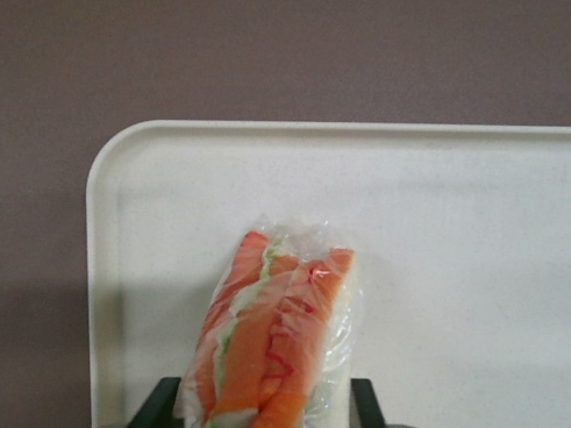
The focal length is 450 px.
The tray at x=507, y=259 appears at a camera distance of 0.228 m.
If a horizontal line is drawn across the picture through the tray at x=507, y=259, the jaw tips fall below it.
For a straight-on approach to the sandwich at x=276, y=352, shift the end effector 0.004 m to the right and 0.027 m up.
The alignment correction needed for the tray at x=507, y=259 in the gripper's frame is 0.117 m to the right and 0.038 m up.
